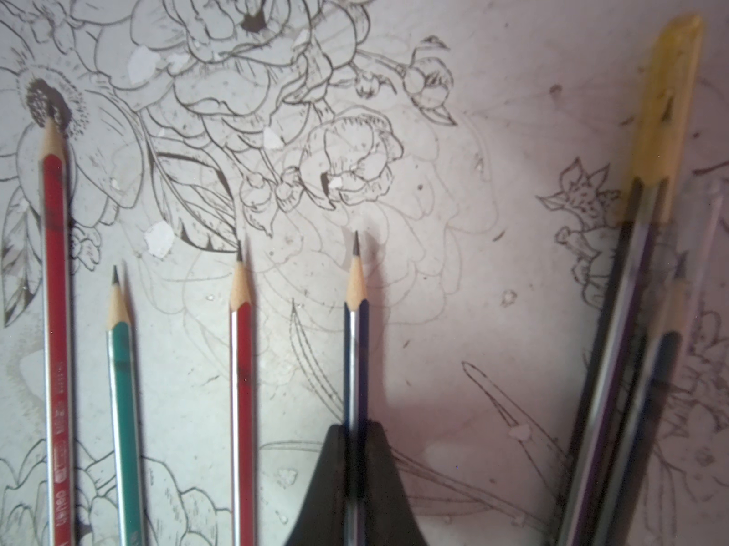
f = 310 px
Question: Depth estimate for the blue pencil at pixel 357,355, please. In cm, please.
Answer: 9.4 centimetres

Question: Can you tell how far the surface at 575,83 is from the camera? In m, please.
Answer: 0.086 metres

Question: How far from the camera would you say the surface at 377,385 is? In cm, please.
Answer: 9.7 centimetres

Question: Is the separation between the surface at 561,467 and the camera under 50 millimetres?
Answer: no

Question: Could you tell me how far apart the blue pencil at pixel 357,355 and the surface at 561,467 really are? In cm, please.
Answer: 6.5 centimetres

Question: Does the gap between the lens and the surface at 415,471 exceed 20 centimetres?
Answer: no

